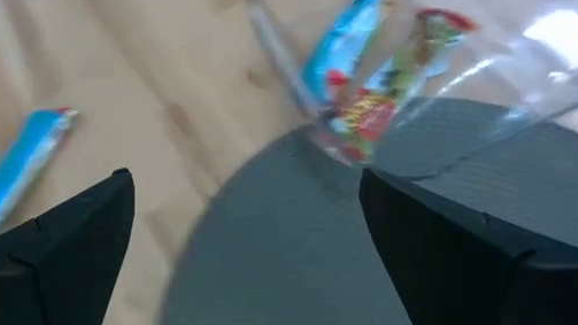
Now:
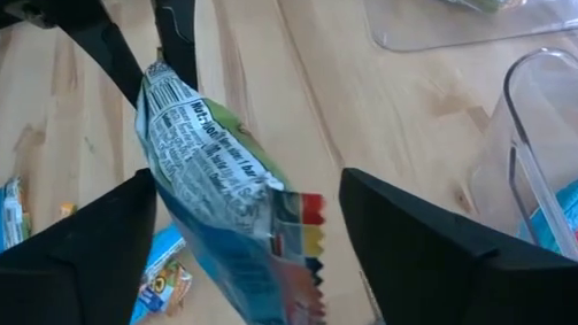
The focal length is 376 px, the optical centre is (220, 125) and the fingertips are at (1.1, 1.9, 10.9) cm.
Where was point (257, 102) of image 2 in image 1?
[55, 46]
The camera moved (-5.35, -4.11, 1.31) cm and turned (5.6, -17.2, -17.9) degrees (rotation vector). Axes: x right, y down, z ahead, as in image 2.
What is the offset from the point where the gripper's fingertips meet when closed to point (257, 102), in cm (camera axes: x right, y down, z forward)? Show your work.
Same point in image 1: (55, 46)
Lens distortion: small
With the camera's turn undone = (55, 46) rotated by (-5.6, 17.2, 17.9) degrees = (201, 62)
Disparity in x = 201 - 257 = -56 px
Pixels from centre = 201 - 220 = -19 px
Depth = (focal length * move right - pixels from centre * move ahead) / disparity = (376 * (-5.35) - (-19) * 1.31) / (-56) = (-2011.6 - (-24.89)) / (-56) = -1986.71 / (-56) = 35.5 cm
Right of the camera = (x - centre x) * depth / focal length = (257 - 220) * 35.5 / 376 = 3.5 cm
Down from the camera = (y - centre y) * depth / focal length = (102 - 125) * 35.5 / 376 = -2.2 cm
Offset = (right, down, depth) - fingertips = (3.5, -2.2, 35.5) - (1.1, 1.9, 10.9) = (2.4, -4.1, 24.6) cm
Between the fingers? no
